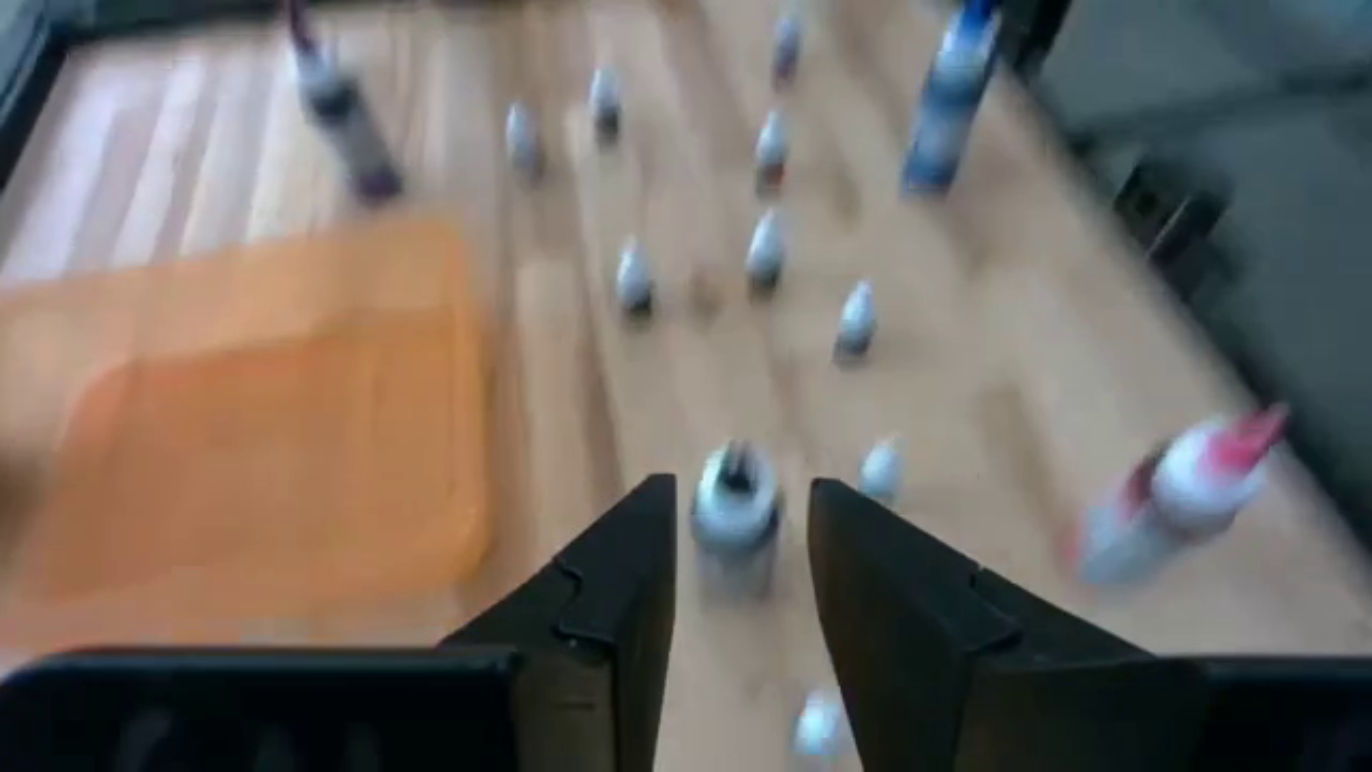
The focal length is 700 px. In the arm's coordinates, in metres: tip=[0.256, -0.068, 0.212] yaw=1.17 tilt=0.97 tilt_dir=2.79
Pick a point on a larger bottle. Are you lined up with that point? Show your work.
Larger bottle: at (736, 515)
Where the gripper would land, going straight down: (760, 743)
Gap right in the image ≈ -0.005 m
Gap up in the image ≈ 0.058 m
Image right, in the arm's axes = (cos(yaw), sin(yaw)) = (cos(1.17), sin(1.17)) = (0.390, 0.921)
Image up, in the arm's axes = (-sin(yaw), cos(yaw)) = (-0.921, 0.390)
Move = gap right · image right + gap up · image up = -0.005 · (0.390, 0.921) + 0.058 · (-0.921, 0.390) = (-0.055, 0.018) m
Goal = tip + move = (0.256, -0.068) + (-0.055, 0.018) = (0.201, -0.050) m
Distance to move = √((-0.055)² + 0.018²) = 0.058 m
Lined up (within 0.02 m)? 0.058 ≥ 0.02, so no
